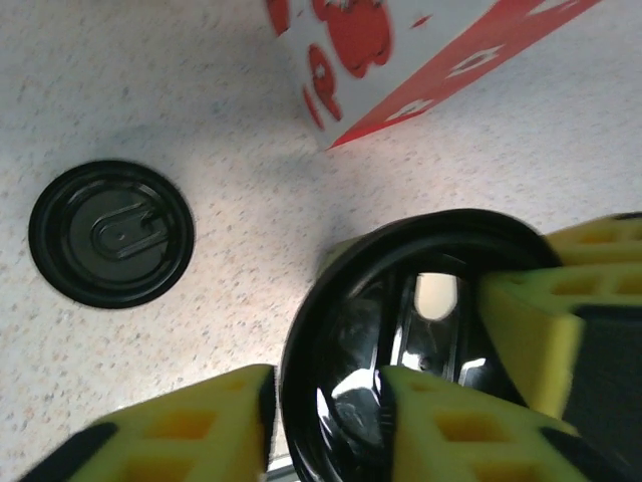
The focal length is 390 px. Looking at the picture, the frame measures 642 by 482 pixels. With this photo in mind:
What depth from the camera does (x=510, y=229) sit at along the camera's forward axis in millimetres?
101

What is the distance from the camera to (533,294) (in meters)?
0.094

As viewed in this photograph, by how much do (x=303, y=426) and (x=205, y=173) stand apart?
0.240m

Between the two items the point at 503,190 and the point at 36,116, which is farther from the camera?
the point at 503,190

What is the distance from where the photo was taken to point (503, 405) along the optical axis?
0.225ft

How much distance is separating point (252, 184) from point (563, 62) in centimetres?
35.7

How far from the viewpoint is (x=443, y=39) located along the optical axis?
153 mm

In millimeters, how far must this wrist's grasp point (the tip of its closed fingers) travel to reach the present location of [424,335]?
37

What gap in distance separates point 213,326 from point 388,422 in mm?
234

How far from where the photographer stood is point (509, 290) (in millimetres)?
100

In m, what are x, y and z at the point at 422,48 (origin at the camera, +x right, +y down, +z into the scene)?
(0.043, -0.082, 0.165)

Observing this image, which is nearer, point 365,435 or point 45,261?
point 365,435

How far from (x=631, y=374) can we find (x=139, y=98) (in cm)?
31.6

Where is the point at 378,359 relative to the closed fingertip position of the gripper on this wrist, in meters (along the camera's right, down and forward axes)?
(0.016, 0.002, 0.026)

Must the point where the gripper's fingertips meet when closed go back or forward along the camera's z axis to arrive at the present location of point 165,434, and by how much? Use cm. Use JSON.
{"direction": "back", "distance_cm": 2.6}

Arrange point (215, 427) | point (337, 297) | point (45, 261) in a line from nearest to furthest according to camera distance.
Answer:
point (215, 427), point (337, 297), point (45, 261)

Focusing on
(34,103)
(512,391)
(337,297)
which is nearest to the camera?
(337,297)

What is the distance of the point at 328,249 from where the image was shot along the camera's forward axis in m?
0.329

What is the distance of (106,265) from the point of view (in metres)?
0.239

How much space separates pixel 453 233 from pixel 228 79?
265 mm

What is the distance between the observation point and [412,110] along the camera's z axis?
0.306m

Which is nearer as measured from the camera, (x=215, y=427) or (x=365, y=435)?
(x=215, y=427)

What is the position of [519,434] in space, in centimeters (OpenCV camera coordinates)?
(3.1, 3.0, 6.0)

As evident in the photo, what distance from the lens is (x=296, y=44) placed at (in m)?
0.274

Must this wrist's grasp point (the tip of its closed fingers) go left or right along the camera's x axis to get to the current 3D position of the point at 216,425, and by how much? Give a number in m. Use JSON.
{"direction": "left", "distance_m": 0.018}

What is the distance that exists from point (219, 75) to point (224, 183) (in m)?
0.084

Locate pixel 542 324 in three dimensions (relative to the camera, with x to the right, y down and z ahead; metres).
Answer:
(0.050, 0.019, 0.087)
